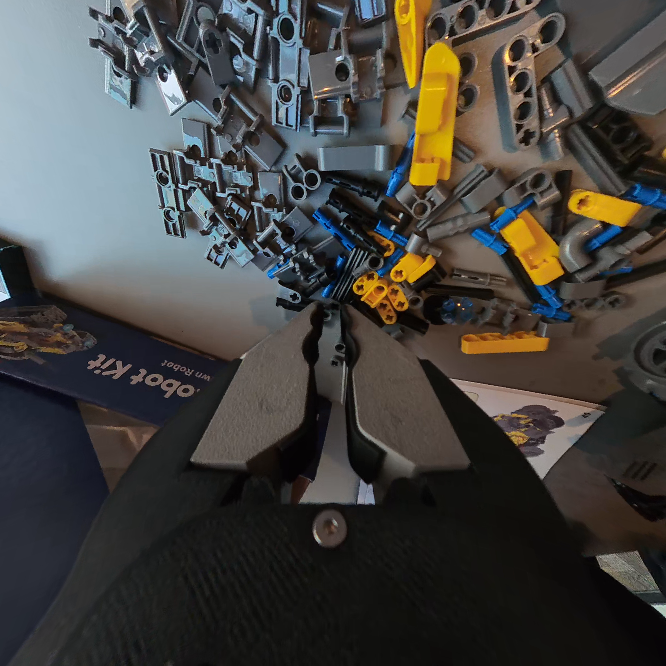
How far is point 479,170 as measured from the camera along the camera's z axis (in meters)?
0.10

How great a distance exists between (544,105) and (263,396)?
129 millimetres

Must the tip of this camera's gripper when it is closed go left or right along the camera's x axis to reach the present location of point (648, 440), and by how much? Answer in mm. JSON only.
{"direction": "right", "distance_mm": 149}

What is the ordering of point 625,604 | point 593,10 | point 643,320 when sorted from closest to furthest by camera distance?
point 593,10 → point 643,320 → point 625,604

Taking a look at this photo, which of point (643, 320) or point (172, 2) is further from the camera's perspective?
point (643, 320)

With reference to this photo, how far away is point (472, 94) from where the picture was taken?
94 mm

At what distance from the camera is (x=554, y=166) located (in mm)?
104

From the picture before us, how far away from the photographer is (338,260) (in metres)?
0.14

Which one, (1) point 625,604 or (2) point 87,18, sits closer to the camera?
(2) point 87,18

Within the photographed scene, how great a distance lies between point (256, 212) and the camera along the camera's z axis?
12.9cm

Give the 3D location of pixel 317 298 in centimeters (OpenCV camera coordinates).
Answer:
(-0.9, -1.9, 15.4)

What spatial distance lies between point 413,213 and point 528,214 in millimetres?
45

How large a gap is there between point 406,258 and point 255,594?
0.398 ft

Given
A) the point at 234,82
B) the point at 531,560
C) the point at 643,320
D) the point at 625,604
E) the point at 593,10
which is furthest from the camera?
the point at 625,604

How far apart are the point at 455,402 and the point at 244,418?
59 mm

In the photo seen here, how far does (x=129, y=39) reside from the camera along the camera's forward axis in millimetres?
99

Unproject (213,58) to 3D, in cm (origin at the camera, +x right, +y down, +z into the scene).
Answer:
(-4.1, -9.3, 9.5)

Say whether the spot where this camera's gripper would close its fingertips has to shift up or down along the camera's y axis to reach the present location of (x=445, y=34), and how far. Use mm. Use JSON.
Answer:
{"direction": "up", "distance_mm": 76}

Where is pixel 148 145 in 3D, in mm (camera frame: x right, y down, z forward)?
(-85, -86, 128)

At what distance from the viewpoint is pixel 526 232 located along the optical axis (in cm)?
11.2

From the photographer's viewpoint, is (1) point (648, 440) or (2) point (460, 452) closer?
(2) point (460, 452)

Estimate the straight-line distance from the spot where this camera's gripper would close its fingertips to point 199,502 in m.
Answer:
0.11

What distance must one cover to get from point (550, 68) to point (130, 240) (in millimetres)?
200

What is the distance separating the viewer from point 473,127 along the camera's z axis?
0.335ft

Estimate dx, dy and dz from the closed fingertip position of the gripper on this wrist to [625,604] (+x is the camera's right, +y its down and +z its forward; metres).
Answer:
(0.208, 0.207, 0.046)

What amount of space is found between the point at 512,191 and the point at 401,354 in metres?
0.07

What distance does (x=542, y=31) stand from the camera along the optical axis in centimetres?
8.5
